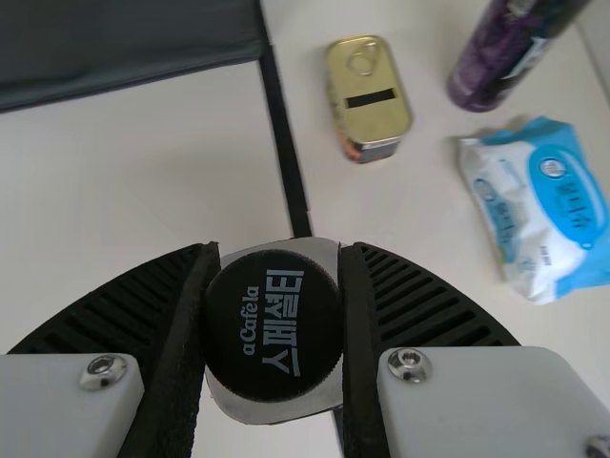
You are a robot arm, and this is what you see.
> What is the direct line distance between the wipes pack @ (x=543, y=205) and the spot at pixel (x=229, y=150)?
26.8 centimeters
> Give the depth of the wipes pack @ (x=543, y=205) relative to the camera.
27.6 centimeters
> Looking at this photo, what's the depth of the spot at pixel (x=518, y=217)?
28.8 centimeters
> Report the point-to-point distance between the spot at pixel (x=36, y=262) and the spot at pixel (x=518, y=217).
41.5 centimeters
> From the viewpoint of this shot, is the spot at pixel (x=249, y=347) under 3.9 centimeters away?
no
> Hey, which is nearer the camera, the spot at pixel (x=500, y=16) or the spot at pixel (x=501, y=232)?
the spot at pixel (x=500, y=16)
